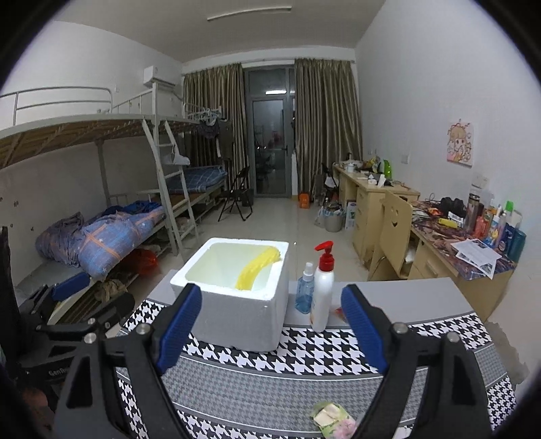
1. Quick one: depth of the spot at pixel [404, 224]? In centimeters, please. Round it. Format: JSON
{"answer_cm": 95}
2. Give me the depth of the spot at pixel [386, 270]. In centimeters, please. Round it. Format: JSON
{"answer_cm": 145}
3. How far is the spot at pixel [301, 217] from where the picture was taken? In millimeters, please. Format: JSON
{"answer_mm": 3080}
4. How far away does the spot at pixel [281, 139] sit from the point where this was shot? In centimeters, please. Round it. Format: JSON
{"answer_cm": 364}
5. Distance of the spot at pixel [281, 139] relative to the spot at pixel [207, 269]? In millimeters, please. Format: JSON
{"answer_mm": 3708}
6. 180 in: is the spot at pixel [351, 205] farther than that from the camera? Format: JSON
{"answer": false}
